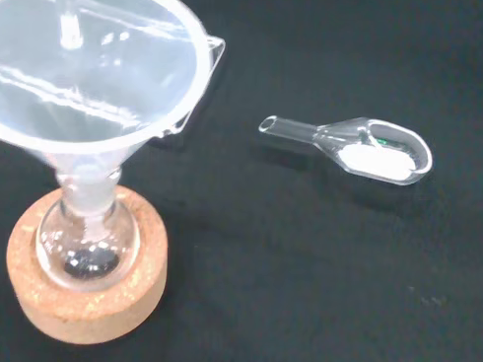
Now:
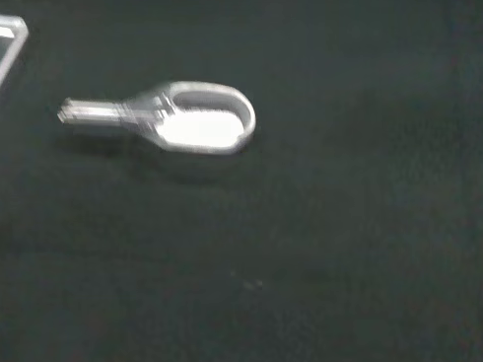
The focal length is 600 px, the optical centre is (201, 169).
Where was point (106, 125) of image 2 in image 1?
[295, 143]
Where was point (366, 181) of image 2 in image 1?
out of view
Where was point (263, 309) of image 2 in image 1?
[439, 319]
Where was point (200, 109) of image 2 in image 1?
[380, 144]
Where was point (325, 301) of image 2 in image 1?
out of view
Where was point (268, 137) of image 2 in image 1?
[436, 178]
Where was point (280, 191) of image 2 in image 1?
[448, 225]
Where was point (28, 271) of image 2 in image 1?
[237, 253]
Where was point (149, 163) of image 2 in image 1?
[334, 181]
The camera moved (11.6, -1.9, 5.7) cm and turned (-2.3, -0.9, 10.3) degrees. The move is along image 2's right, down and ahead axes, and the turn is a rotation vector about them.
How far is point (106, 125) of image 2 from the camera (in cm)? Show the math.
Match in image 1: (295, 143)
Lens distortion: small
Corrected for the turn = (295, 143) rotated by (2.3, 0.9, -10.3) degrees = (297, 101)
Disparity in x = 297 - 106 = 191 px
Pixels from centre = 297 - 201 = 96 px
Depth = (focal length * move right - pixels from centre * move ahead) / disparity = (600 * 11.6 - 96 * 5.7) / 191 = (6960 - 547.2) / 191 = 6412.8 / 191 = 33.6 cm
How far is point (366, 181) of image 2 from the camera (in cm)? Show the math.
Match in image 1: out of view, so can't triangulate
Estimated depth: about 30.5 cm
